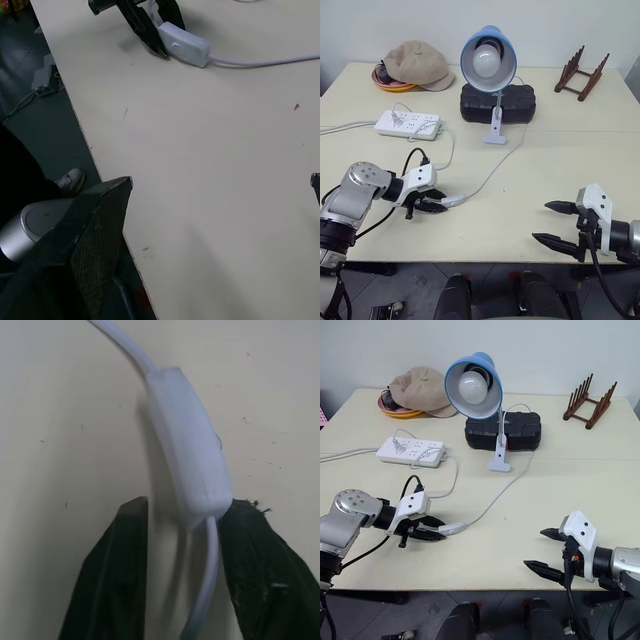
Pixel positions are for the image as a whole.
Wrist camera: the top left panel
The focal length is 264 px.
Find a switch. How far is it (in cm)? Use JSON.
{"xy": [185, 45], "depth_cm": 25.2}
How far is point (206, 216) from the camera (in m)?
0.17
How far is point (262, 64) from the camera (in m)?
0.25
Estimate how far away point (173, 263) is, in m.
0.16
